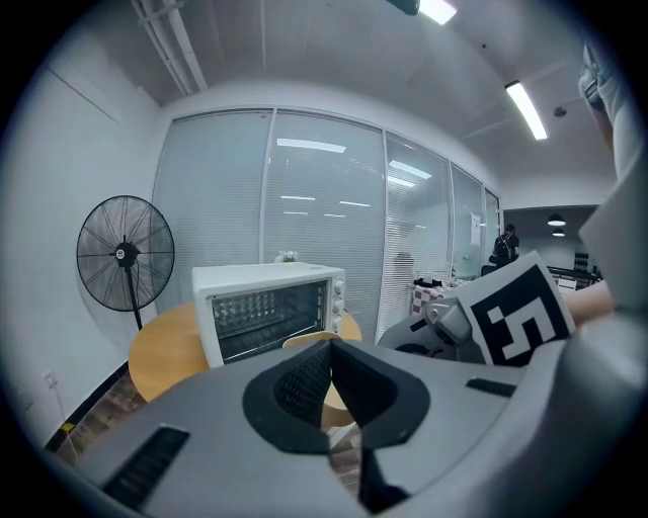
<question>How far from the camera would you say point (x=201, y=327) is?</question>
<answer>8.1 inches.</answer>
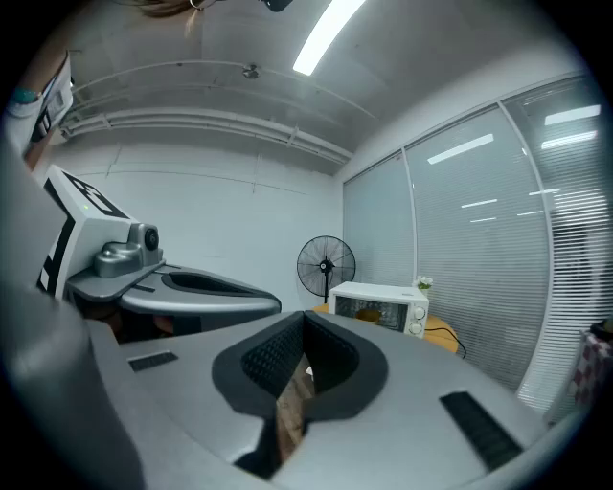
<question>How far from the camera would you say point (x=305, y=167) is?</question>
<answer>87.8 inches.</answer>
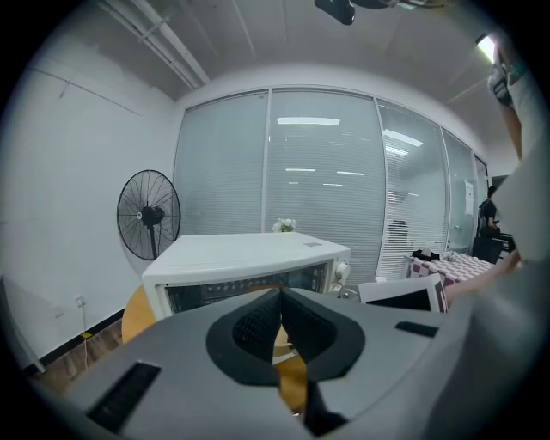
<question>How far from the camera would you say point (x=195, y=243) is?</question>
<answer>11.0 inches.</answer>
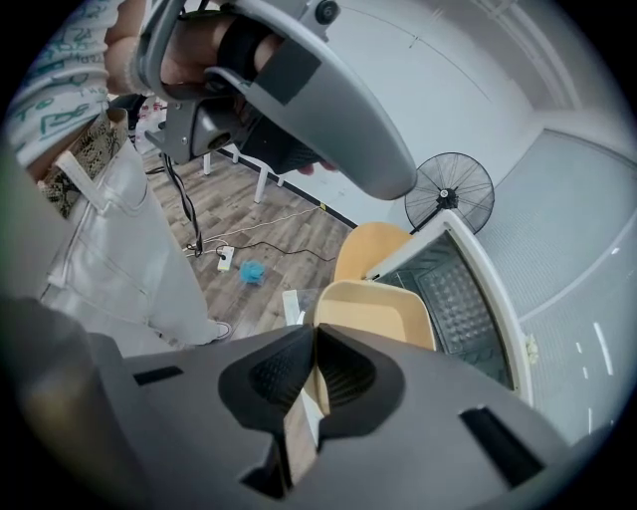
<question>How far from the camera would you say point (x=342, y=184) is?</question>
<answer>63.4 inches.</answer>
